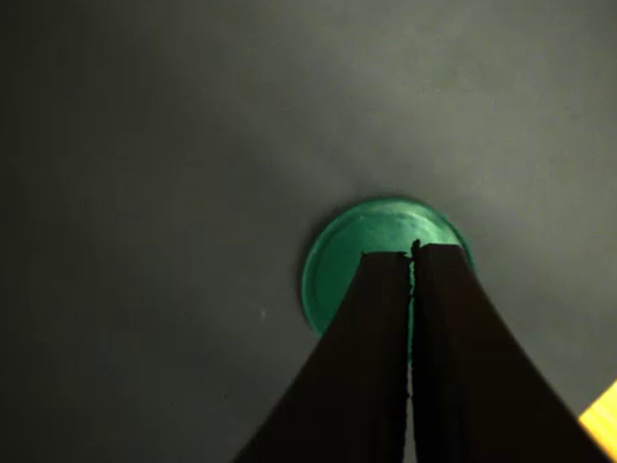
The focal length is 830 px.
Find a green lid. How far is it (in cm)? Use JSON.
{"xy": [327, 260], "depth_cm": 35.9}
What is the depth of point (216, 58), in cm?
34.1
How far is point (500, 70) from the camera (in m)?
0.362
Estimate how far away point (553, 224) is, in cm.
37.7
